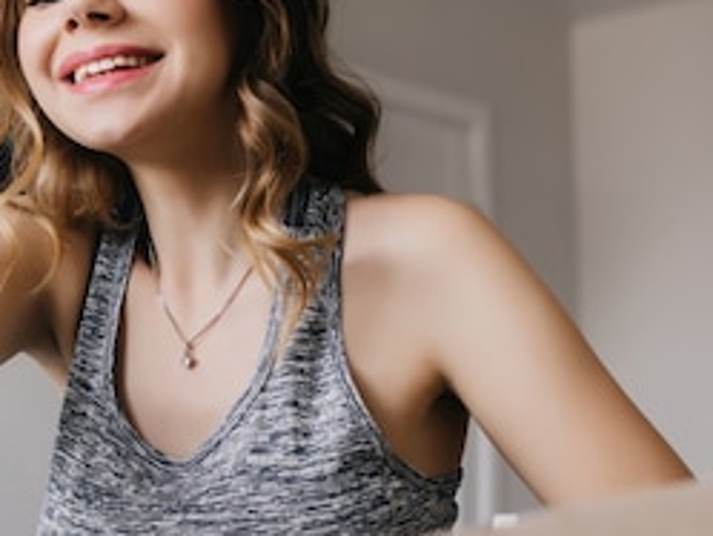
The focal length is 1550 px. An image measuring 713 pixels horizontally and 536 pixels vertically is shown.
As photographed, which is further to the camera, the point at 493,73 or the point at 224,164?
the point at 493,73

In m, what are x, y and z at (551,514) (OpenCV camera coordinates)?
(0.05, 0.06, 0.40)

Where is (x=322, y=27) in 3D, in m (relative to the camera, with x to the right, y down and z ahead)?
(-0.03, -0.20, 1.28)

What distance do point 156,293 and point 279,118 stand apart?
176 mm

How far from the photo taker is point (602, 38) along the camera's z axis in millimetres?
5228

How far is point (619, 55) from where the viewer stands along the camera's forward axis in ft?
17.0

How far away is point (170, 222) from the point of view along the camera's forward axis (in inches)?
48.2

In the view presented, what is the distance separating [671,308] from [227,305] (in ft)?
13.1

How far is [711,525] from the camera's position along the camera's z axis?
0.40 m

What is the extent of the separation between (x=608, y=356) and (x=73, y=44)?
4.21m

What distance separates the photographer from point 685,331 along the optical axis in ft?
16.5

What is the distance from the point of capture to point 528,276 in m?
1.10

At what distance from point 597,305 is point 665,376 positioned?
1.04 feet

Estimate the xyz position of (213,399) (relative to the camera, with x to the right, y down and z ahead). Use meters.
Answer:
(-0.11, 0.10, 1.16)

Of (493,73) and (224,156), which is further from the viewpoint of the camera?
(493,73)

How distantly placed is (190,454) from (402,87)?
3.35 meters

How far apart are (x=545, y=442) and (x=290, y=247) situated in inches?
9.9

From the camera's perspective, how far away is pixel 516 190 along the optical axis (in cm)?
492

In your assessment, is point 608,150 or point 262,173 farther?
point 608,150

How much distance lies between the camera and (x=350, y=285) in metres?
1.16

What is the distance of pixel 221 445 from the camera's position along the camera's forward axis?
1.10m
